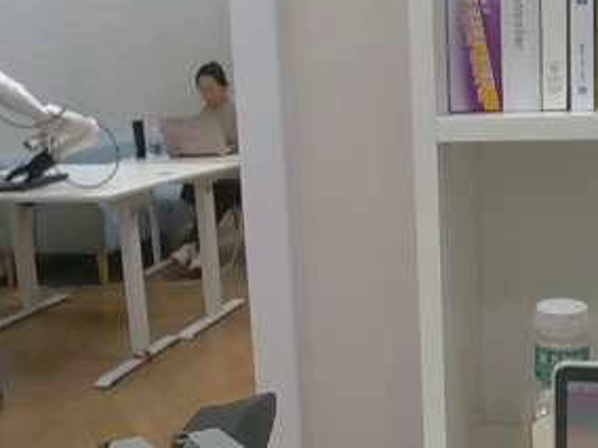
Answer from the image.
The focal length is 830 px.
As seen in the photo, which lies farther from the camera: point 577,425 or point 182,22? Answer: Point 182,22
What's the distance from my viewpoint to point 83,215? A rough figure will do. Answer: 15 ft
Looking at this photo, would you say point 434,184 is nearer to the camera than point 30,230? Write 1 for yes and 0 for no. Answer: 1
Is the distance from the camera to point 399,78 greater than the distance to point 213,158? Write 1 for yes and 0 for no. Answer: 0
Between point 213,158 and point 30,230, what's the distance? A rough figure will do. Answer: 3 ft
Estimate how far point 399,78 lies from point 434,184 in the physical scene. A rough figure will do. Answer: 1 ft
